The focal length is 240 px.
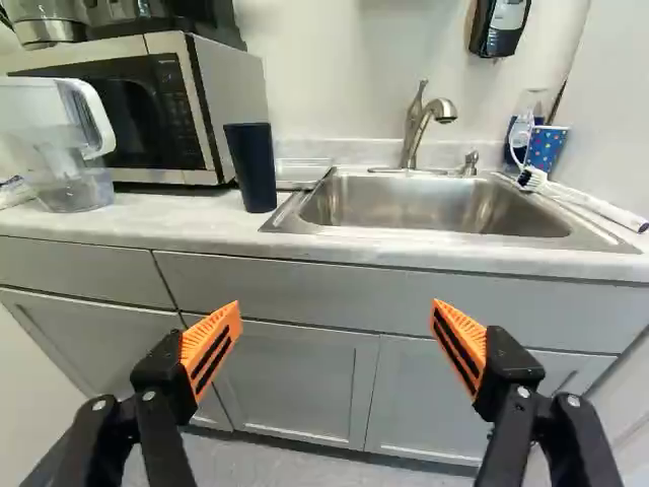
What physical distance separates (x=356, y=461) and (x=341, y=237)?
2.593ft

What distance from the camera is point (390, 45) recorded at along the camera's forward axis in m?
0.719

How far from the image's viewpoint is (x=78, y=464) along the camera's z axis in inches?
3.05

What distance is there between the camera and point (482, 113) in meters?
0.773

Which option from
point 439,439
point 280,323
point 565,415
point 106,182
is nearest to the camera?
point 565,415

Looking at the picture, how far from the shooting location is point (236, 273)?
0.441 metres

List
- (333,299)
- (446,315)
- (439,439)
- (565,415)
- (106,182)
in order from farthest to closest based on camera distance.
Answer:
(439,439) → (106,182) → (333,299) → (446,315) → (565,415)

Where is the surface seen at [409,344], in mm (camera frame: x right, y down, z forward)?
(140, 167, 458)

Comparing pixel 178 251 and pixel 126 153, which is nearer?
pixel 178 251

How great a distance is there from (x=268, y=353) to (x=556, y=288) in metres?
0.542

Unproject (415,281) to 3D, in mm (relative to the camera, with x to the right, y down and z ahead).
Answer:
(132, 41, 400)

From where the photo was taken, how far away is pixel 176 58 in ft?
1.493

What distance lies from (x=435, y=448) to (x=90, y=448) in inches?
31.23

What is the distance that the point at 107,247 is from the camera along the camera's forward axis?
1.496ft

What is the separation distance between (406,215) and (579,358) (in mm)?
544

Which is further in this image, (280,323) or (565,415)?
(280,323)

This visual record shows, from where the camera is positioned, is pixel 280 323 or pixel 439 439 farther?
pixel 439 439

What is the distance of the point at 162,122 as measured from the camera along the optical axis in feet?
1.721

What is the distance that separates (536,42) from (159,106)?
3.321 ft

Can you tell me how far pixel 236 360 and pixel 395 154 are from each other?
2.638 feet

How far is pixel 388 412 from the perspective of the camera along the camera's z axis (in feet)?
1.919

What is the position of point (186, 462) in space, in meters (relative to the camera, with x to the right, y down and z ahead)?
(-0.052, 0.071, 0.081)

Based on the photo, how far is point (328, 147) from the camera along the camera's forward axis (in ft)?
2.858
